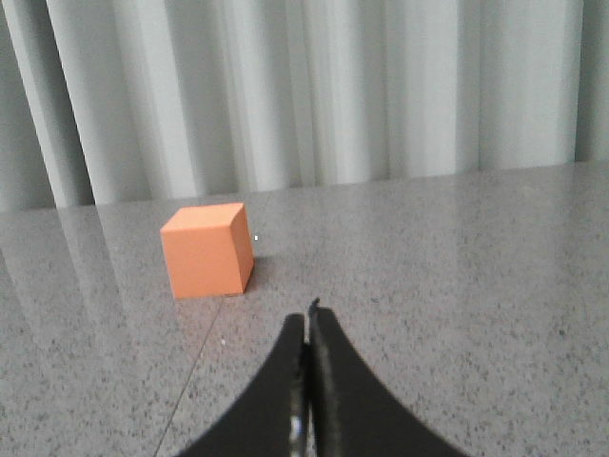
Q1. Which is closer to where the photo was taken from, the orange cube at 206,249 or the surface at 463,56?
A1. the orange cube at 206,249

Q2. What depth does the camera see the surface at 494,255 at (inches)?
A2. 16.5 inches

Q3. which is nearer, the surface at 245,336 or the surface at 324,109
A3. the surface at 245,336

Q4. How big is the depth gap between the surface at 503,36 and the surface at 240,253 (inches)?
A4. 9.7 inches

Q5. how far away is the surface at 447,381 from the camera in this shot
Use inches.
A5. 10.6 inches

